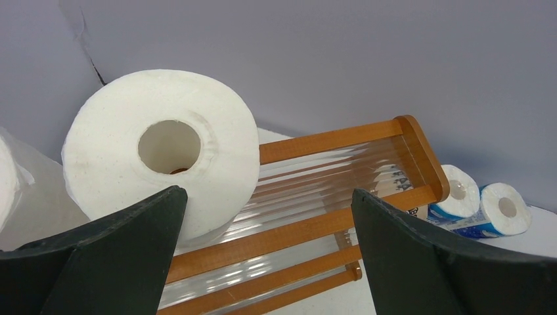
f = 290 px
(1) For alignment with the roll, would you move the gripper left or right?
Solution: left
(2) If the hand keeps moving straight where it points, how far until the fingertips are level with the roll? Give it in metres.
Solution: around 0.038 metres
